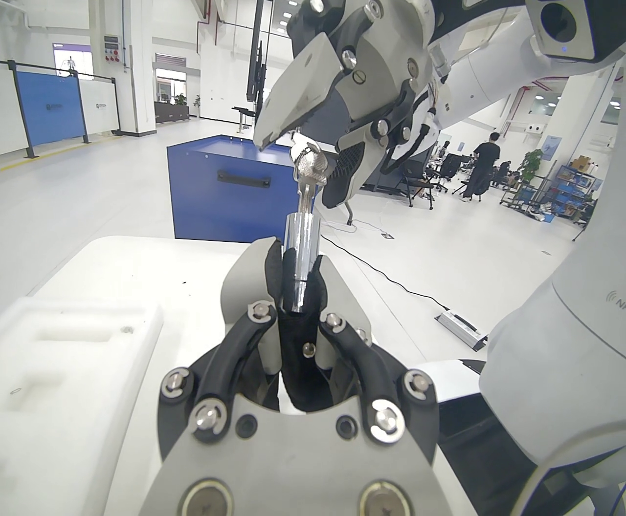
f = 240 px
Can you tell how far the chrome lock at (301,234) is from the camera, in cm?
11.9cm
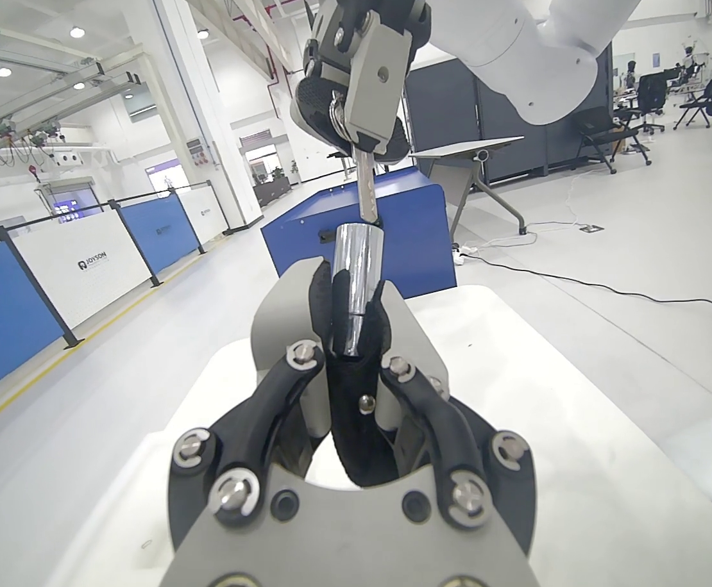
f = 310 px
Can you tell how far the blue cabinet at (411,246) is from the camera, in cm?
66.2cm
